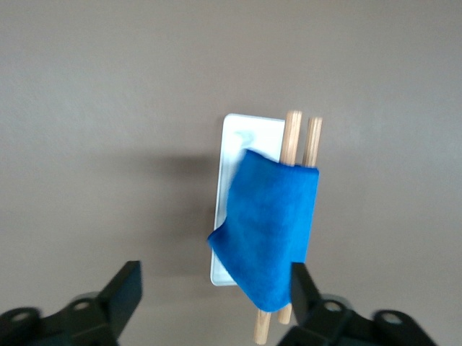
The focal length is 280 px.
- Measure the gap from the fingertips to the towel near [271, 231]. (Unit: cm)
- The straight-line distance between the gripper tips and the towel near [271, 231] is 12 cm.
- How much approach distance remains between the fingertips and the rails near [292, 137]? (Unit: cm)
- Along the gripper's pointing direction, the rails near [292, 137] lies ahead of the fingertips by 11 cm.
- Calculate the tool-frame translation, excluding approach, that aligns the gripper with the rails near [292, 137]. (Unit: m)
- To line the gripper up with the rails near [292, 137] in its own frame, it should move 0.07 m right and 0.09 m up.
